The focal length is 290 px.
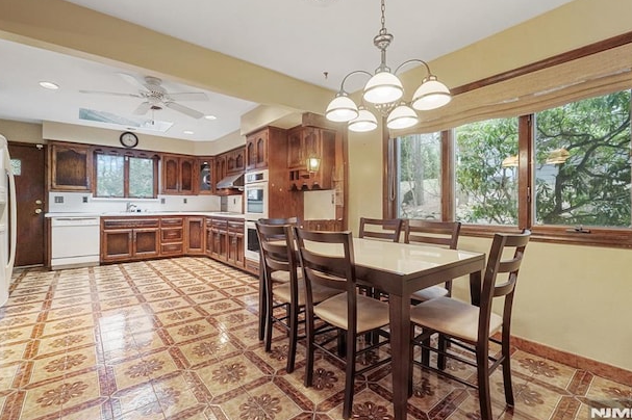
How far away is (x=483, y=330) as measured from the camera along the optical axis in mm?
1345

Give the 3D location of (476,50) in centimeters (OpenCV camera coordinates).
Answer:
(138, -137, 243)

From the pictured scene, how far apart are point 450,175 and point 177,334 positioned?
2826mm

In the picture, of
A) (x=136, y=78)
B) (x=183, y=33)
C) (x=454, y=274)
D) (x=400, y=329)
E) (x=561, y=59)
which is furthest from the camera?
(x=136, y=78)

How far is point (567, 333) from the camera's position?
1999 mm

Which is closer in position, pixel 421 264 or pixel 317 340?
pixel 421 264

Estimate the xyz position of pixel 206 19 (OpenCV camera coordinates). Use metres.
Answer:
(-0.82, -1.44, 2.16)

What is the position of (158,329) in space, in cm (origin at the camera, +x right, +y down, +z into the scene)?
(-137, 104, 254)

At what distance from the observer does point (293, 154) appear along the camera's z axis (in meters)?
4.06

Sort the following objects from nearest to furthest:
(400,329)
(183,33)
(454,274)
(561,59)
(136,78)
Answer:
1. (400,329)
2. (454,274)
3. (561,59)
4. (183,33)
5. (136,78)

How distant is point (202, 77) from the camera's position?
2548mm

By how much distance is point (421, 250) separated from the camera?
6.48ft

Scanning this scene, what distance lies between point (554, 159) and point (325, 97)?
7.69 feet

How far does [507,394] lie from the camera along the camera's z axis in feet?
5.11

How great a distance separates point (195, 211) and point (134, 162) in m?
1.50

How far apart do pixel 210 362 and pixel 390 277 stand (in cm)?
147

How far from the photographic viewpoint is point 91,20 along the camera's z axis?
2.07 metres

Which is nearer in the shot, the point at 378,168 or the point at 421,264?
the point at 421,264

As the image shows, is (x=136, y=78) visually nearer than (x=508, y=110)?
No

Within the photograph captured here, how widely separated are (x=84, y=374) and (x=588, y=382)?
10.4ft

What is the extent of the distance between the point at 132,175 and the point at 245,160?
2.69m

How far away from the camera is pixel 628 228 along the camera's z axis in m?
1.81

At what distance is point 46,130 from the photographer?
15.7ft
